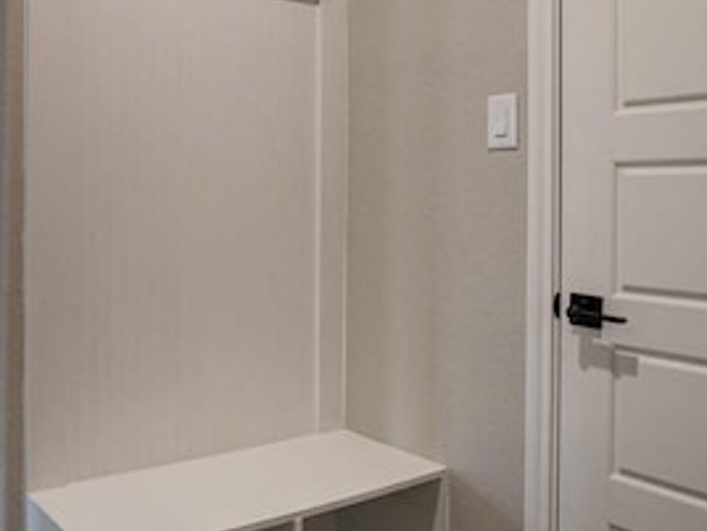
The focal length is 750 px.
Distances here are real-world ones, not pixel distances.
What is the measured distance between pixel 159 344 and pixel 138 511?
404 millimetres

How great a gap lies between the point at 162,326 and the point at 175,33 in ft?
2.42

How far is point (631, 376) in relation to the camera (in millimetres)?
1713

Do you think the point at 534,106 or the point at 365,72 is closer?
the point at 534,106

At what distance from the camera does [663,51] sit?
1599 millimetres

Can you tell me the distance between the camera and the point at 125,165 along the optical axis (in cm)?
173

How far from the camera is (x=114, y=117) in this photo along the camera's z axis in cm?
170

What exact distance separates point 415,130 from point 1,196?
3.49 feet

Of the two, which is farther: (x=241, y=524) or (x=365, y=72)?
(x=365, y=72)

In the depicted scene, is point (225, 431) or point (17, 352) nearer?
point (17, 352)

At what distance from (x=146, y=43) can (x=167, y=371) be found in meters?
0.82

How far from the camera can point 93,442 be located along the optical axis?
5.71ft

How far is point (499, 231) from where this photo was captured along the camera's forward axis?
1873mm

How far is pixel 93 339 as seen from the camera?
172 cm

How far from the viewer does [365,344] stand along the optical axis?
7.23 feet

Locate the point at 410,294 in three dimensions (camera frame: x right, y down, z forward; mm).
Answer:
(130, 68, 2079)

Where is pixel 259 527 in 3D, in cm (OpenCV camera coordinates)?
(-21, 54, 163)

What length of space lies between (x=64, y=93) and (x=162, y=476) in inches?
37.2

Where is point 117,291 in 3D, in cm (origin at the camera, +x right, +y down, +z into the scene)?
(-57, 6, 175)

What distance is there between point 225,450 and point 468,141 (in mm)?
1005

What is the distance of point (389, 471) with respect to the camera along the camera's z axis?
6.48 ft
